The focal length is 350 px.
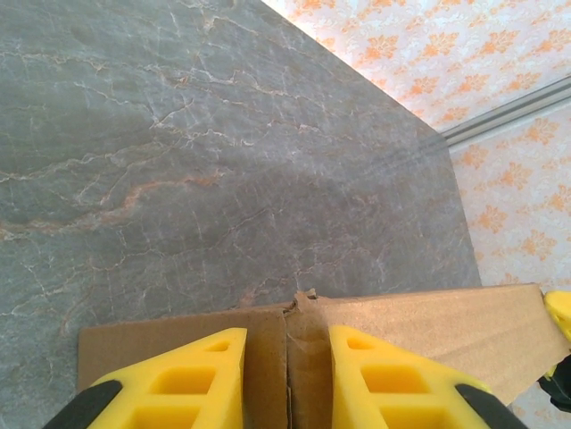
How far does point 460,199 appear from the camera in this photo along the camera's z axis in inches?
27.86

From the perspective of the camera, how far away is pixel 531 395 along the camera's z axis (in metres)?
0.596

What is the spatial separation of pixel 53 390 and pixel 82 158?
13.1cm

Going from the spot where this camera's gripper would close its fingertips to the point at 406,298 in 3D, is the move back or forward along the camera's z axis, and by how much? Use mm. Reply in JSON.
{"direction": "forward", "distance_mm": 37}

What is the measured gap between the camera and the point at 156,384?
0.067 meters

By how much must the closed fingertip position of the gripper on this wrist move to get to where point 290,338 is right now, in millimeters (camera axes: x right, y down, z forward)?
(1, -4, -7)

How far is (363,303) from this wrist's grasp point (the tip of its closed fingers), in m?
0.030

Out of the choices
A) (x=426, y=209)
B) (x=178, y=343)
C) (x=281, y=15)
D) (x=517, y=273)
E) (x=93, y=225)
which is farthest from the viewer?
(x=517, y=273)

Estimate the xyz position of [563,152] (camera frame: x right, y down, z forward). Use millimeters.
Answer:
(516, -115, 636)

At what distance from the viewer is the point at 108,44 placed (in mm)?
253

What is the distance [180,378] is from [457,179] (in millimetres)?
810

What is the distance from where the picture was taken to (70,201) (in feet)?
0.678

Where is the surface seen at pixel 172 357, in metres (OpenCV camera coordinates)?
(-0.023, 0.030, 0.074)

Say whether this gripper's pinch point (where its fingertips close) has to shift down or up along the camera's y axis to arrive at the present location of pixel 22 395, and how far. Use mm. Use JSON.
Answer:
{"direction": "down", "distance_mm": 52}

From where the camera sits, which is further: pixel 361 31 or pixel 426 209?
pixel 426 209

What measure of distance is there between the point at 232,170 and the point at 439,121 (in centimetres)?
60.1

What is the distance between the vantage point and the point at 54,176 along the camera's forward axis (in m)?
0.205

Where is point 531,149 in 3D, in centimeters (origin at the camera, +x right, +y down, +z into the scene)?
(48.5, -12.7, 67.4)

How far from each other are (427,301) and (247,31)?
341 millimetres

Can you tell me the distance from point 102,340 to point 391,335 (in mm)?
134

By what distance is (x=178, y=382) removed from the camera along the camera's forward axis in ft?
0.237

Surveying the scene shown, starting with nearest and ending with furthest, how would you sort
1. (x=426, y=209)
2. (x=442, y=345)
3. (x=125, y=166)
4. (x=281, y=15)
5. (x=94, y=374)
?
(x=442, y=345) → (x=94, y=374) → (x=125, y=166) → (x=281, y=15) → (x=426, y=209)

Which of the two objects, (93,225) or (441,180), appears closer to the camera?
(93,225)

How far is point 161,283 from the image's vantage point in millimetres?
231

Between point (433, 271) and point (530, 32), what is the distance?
391mm

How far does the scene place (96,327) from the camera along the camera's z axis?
0.175 meters

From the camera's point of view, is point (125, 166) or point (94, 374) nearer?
point (94, 374)
